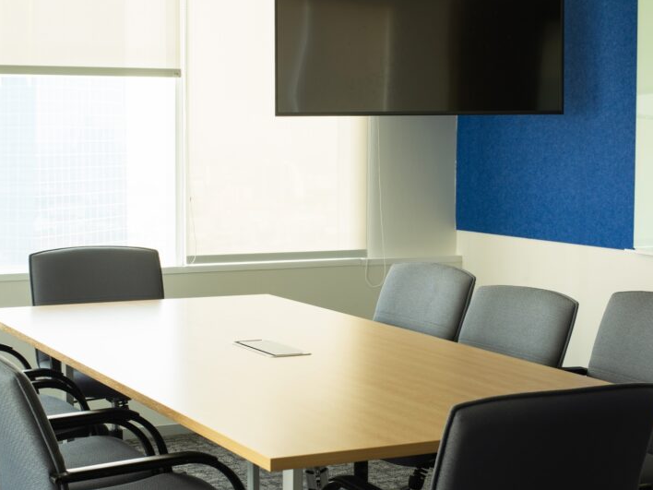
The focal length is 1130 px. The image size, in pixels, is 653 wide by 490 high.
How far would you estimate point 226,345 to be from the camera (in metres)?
3.92

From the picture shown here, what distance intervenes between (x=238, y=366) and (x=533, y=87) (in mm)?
2755

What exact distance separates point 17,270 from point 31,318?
1.36 m

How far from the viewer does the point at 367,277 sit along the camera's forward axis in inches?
257

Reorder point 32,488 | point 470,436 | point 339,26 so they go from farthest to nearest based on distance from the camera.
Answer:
point 339,26
point 32,488
point 470,436

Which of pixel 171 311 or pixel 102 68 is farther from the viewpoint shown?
pixel 102 68

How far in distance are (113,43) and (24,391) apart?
3.53 m

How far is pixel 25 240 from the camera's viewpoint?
577cm

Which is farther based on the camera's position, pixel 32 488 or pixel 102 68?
pixel 102 68

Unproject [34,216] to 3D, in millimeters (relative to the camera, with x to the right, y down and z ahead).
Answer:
(-1485, -145, 5775)

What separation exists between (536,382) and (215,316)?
5.31 ft

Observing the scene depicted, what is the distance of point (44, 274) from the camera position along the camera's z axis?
502 cm

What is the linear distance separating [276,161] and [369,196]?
2.03 feet

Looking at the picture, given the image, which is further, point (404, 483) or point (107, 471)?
point (404, 483)

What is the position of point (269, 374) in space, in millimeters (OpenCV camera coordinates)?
(-173, 393, 3446)

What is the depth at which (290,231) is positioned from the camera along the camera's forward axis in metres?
6.40

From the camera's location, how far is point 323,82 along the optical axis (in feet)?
19.1

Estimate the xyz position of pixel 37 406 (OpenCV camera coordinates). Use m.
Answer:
(-0.67, 0.37, 2.62)

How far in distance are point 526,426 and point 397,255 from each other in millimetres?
4319

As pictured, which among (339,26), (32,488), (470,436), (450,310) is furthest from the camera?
(339,26)

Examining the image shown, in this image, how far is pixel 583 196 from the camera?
578 cm

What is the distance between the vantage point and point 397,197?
6.64 m

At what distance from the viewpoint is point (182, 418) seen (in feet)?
9.64
